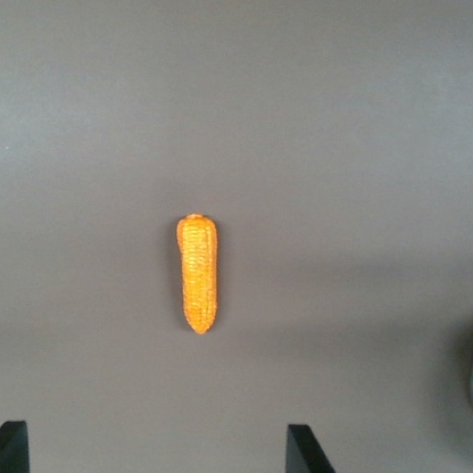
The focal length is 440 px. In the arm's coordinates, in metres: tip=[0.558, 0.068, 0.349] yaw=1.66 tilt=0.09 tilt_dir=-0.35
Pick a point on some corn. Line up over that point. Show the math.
Corn: at (196, 230)
Spot straight below the gripper: (188, 272)
Error right in the image ≈ 0.008 m
Error up in the image ≈ 0.045 m
Image right, in the arm's axes = (cos(yaw), sin(yaw)) = (cos(1.66), sin(1.66)) = (-0.089, 0.996)
Image up, in the arm's axes = (-sin(yaw), cos(yaw)) = (-0.996, -0.089)
Move = error right × image right + error up × image up = 0.008 × (-0.089, 0.996) + 0.045 × (-0.996, -0.089) = (-0.046, 0.004) m
Goal = tip + move = (0.558, 0.068) + (-0.046, 0.004) = (0.512, 0.072) m
Distance to move = √((-0.046)² + 0.004²) = 0.046 m
Lined up before the move (within 0.02 m)? 0.046 ≥ 0.02, so no
